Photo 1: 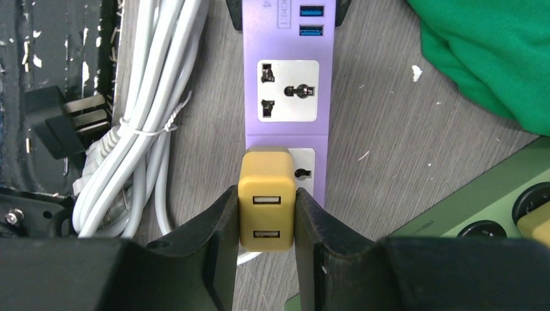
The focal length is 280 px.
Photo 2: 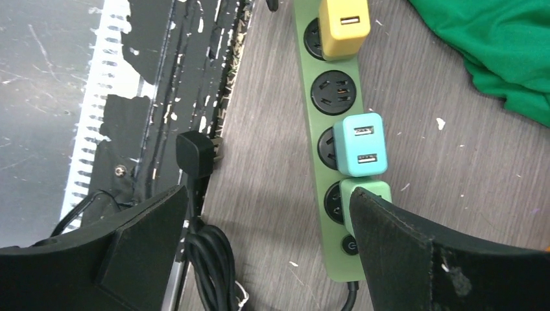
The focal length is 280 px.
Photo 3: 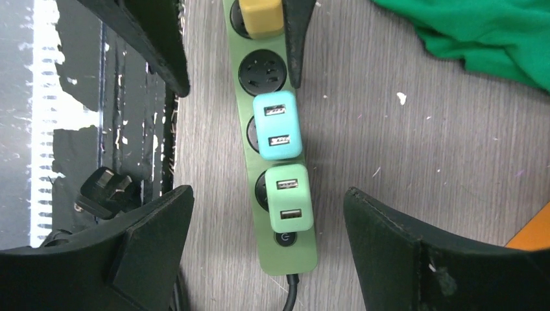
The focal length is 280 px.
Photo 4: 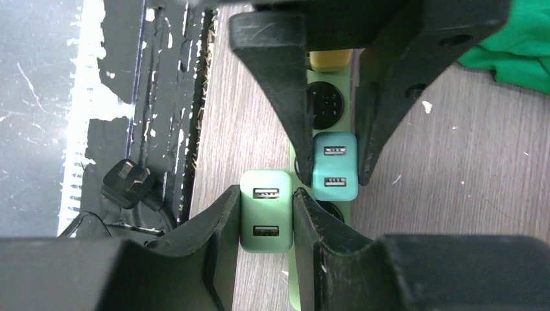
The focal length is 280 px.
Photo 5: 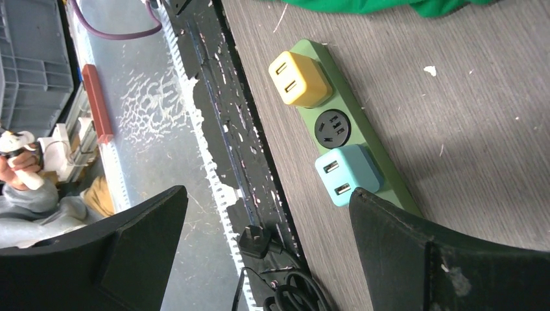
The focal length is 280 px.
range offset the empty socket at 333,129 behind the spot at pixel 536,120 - 0.07 meters
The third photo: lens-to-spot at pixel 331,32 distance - 0.23 meters
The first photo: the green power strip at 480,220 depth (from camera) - 0.19 meters
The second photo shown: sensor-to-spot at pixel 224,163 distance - 0.26 meters
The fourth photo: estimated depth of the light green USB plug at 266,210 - 0.13 meters
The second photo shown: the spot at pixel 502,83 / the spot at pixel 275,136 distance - 0.19 meters
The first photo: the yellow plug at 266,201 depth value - 0.13 meters
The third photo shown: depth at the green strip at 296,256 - 0.21 meters
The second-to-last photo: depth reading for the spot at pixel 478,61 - 0.21 meters
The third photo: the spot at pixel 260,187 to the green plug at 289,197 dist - 0.05 meters
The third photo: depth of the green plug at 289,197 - 0.17 meters
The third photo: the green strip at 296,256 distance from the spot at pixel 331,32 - 0.18 meters
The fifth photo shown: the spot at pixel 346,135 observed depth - 0.25 meters
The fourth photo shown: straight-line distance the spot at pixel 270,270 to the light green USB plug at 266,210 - 0.14 meters
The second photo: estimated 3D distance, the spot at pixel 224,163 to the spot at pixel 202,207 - 0.05 meters
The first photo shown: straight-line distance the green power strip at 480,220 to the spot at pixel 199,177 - 0.20 meters
